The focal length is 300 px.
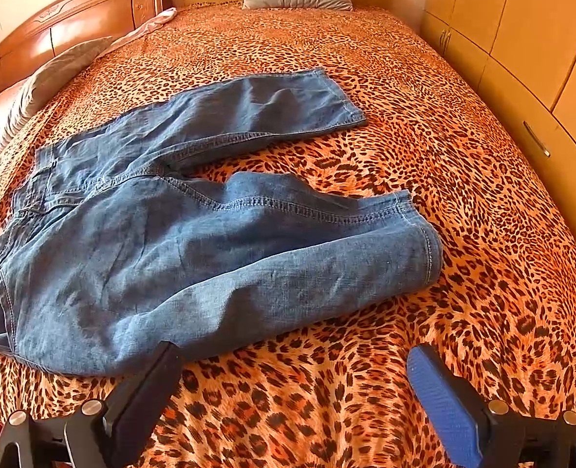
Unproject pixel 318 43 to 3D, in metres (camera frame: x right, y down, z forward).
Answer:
(0.077, -0.503, 0.669)

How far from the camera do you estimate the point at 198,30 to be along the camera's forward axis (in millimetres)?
813

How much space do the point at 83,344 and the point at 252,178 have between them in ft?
0.738

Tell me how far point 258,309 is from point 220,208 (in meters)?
0.133

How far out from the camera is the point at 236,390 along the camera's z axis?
0.214 metres

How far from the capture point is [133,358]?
19.7 cm

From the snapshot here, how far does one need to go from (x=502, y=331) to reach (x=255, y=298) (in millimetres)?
250

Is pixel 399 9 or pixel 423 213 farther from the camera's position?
pixel 399 9

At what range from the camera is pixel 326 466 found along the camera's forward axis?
0.177 m

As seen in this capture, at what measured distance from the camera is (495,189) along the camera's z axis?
36.1cm

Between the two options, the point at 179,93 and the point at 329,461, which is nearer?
the point at 329,461

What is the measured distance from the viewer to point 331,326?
0.249 m

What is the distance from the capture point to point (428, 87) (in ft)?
1.776

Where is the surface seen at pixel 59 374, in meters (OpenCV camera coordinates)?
(-0.226, 0.132, 0.204)

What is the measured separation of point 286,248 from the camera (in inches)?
11.19

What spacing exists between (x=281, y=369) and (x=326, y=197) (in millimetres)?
177

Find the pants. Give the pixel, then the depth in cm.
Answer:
(168, 248), 27.4 cm

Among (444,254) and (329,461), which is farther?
(444,254)
